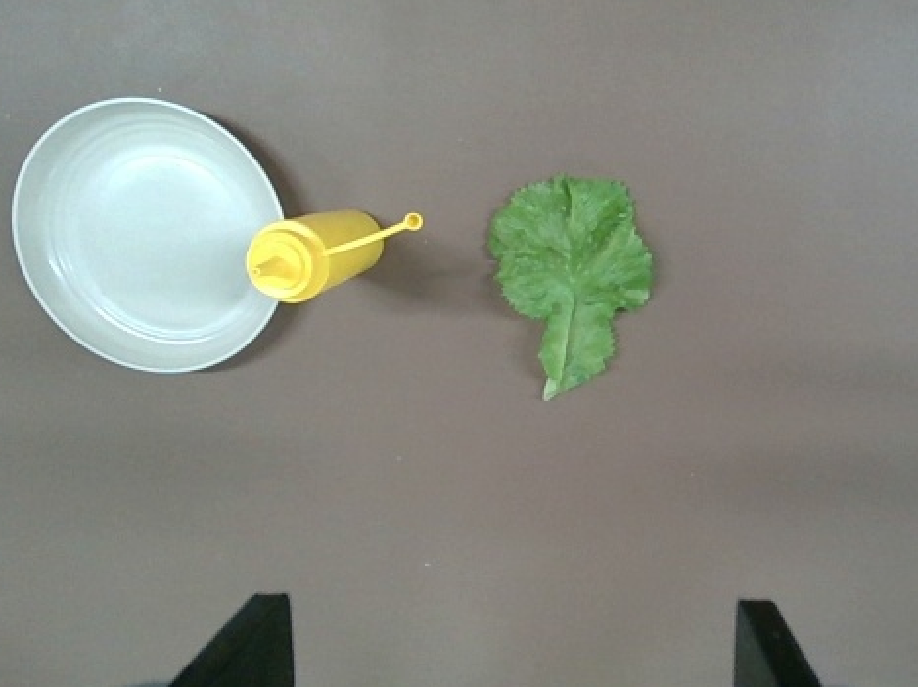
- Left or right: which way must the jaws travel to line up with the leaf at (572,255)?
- Right
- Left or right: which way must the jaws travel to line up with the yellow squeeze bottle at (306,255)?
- Left
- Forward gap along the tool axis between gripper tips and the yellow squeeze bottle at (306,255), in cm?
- 27 centimetres
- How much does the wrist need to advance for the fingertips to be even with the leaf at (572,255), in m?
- 0.41 metres
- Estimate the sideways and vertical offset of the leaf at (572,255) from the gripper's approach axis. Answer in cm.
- 2 centimetres to the right, 8 centimetres up
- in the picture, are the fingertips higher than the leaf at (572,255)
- No
